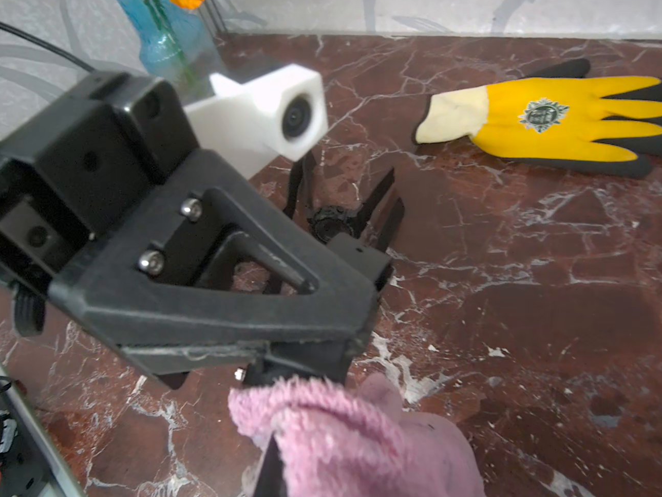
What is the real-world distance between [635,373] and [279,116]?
31.5 centimetres

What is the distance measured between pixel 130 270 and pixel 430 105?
1.413 feet

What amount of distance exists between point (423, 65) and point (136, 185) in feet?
1.671

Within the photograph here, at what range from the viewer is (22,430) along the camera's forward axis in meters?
0.369

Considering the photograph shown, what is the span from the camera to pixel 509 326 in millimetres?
322

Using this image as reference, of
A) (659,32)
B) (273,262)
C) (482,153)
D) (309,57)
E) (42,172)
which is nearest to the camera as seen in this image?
(42,172)

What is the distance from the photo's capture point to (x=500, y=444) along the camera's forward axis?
0.282 metres

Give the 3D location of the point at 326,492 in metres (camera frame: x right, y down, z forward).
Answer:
(-0.001, 0.043, 0.067)

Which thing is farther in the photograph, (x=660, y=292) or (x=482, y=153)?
(x=482, y=153)

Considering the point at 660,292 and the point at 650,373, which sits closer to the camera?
the point at 650,373

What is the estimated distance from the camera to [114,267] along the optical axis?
92 millimetres

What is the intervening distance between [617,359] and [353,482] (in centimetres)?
31.0

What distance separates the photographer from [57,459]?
35.4 cm

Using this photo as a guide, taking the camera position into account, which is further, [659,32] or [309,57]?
[309,57]

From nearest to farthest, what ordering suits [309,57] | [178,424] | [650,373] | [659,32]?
[650,373], [178,424], [659,32], [309,57]

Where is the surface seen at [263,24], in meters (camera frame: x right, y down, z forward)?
(-0.145, -0.439, 0.715)

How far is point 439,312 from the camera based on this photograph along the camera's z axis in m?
0.341

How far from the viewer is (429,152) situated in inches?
17.19

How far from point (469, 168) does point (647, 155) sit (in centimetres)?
15.1

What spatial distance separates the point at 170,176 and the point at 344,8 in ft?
2.086

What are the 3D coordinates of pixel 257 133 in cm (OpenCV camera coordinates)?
(-3.6, -5.1, 16.1)

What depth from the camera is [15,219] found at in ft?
0.278

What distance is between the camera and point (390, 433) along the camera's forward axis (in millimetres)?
82
